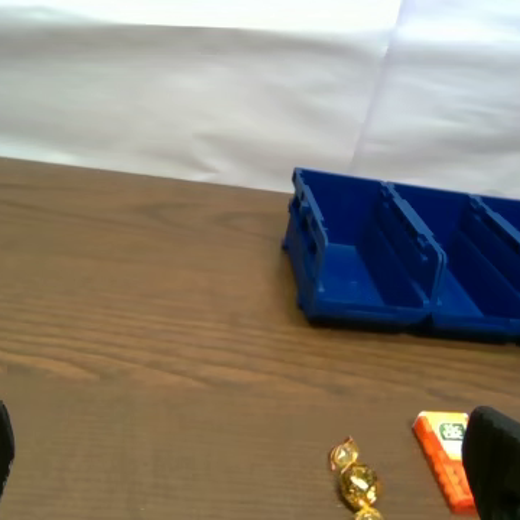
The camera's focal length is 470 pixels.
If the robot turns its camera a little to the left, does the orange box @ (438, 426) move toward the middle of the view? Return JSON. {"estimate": "no"}
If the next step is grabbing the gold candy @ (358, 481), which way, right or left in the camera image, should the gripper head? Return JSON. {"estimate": "right"}
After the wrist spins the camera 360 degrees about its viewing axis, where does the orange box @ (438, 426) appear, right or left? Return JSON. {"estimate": "right"}
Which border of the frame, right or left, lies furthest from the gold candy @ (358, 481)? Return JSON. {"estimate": "left"}
